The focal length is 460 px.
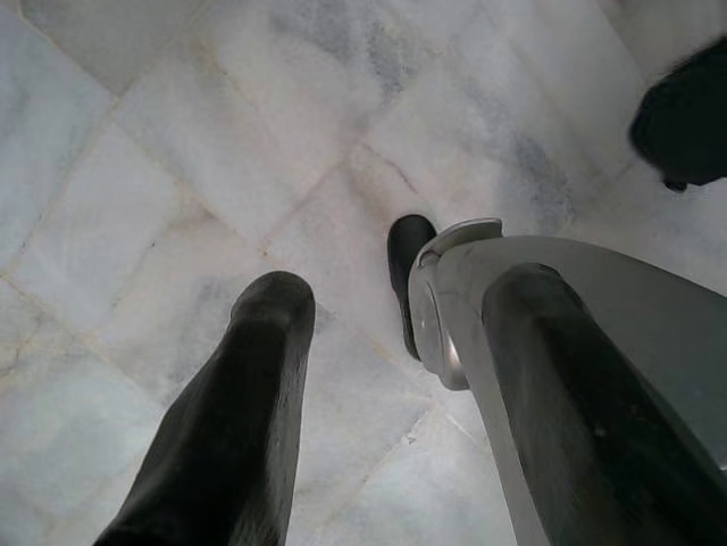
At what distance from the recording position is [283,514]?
76 mm

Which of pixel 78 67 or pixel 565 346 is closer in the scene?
pixel 565 346

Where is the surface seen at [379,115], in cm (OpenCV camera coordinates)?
(1.8, -19.8, 56.4)

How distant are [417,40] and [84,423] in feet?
2.154

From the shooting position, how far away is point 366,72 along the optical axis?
55.9 centimetres

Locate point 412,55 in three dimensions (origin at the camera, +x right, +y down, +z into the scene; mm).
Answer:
(59, -272, 558)

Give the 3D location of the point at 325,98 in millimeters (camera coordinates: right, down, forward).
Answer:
(-50, -219, 562)

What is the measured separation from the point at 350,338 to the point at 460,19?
0.422m

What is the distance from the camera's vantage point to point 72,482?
59.8cm

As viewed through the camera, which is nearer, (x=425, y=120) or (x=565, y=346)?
(x=565, y=346)

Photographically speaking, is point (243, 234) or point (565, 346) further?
point (243, 234)

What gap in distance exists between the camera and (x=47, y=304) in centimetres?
58.3

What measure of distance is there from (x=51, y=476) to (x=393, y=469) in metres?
0.458

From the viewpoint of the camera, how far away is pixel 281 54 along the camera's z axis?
21.93 inches

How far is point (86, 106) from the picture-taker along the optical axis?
561 mm

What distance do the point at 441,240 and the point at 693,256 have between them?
1.294ft

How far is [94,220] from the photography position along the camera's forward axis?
57.3 cm

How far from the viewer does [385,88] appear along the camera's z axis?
56.1 cm

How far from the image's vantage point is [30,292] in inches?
22.90

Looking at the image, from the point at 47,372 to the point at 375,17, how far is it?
623mm

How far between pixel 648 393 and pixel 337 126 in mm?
545
